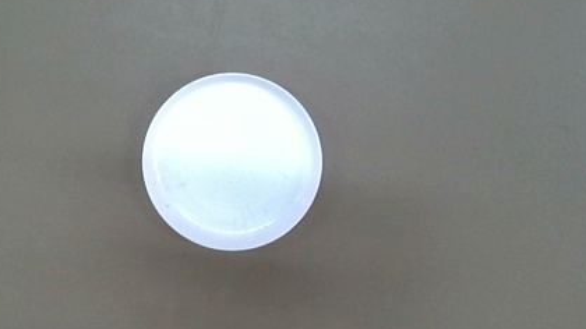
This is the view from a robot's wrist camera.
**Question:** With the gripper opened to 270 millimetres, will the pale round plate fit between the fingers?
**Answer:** yes

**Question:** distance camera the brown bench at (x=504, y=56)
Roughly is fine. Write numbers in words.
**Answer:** five hundred forty-four millimetres

